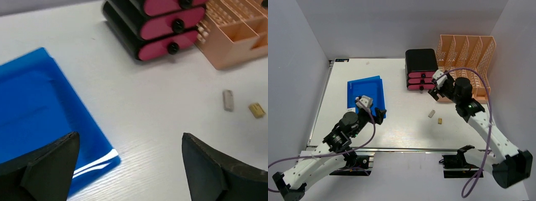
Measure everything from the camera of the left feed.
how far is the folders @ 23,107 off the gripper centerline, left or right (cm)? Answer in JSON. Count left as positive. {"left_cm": 21.9}
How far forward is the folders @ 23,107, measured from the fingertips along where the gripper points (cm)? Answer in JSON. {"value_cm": 17.5}
